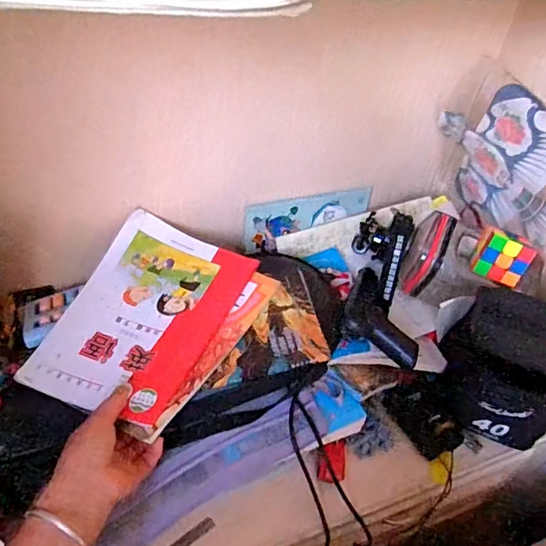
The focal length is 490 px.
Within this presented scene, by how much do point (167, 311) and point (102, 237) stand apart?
16.5 centimetres

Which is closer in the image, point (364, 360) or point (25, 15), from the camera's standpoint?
point (25, 15)

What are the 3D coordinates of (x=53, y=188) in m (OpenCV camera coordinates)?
(-0.276, -0.106, 0.612)

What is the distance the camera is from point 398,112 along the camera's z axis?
0.687 m

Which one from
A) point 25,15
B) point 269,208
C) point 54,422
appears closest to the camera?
point 25,15

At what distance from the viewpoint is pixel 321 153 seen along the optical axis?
0.691 meters

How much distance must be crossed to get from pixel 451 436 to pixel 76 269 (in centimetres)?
53.8

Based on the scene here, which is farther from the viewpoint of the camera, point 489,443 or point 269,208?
point 269,208

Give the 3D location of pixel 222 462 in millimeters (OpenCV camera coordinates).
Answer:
(-54, 205, 525)

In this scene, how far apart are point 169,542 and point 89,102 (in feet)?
1.611

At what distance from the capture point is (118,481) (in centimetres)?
42.5

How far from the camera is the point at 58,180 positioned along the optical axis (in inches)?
23.93

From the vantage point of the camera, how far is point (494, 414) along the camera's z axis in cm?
57.0

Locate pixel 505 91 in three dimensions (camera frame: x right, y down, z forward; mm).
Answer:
(250, -195, 521)

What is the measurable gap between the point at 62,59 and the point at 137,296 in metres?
0.276

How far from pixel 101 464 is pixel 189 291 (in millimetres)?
242

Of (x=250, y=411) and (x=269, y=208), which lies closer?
(x=250, y=411)

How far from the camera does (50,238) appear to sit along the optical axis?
64.5 centimetres

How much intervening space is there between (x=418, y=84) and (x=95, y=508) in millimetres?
629

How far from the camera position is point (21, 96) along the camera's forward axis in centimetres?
52.2

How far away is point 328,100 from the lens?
0.639 meters

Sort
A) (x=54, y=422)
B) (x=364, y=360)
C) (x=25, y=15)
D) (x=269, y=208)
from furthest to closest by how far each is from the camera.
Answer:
(x=269, y=208), (x=364, y=360), (x=54, y=422), (x=25, y=15)

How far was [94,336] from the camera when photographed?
22.36 inches
